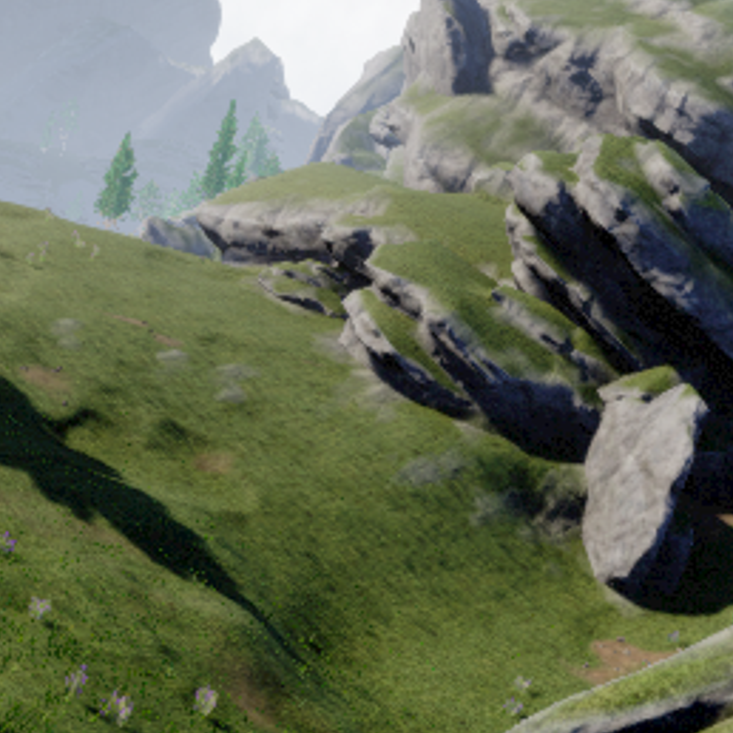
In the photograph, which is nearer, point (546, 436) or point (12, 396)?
point (12, 396)

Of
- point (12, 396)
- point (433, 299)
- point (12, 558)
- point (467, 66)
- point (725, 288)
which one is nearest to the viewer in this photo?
point (12, 558)

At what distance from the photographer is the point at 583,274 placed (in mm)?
47742

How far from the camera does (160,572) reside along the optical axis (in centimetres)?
2758

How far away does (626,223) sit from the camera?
1728 inches

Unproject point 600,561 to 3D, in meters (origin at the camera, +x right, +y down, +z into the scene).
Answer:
(10.37, 8.44, 39.09)

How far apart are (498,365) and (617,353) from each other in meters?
6.90

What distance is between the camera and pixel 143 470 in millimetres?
34995

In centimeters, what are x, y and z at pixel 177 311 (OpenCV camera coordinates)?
(-945, -293, 4774)

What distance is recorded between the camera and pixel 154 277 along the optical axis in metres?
52.0

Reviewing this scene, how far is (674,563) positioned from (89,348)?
2695 centimetres

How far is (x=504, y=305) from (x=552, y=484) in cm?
1006

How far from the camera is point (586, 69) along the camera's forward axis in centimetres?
7182

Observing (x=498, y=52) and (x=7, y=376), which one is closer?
(x=7, y=376)

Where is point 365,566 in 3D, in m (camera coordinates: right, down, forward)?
(0.11, 7.61, 35.15)

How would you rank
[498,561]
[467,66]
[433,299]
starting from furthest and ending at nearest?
[467,66], [433,299], [498,561]

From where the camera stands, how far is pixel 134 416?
1491 inches

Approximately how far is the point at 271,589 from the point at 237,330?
19.1m

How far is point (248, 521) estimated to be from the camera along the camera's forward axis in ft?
113

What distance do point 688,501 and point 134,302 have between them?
2933 centimetres

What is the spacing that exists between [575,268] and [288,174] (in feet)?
94.3

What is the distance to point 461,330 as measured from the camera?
4520 centimetres
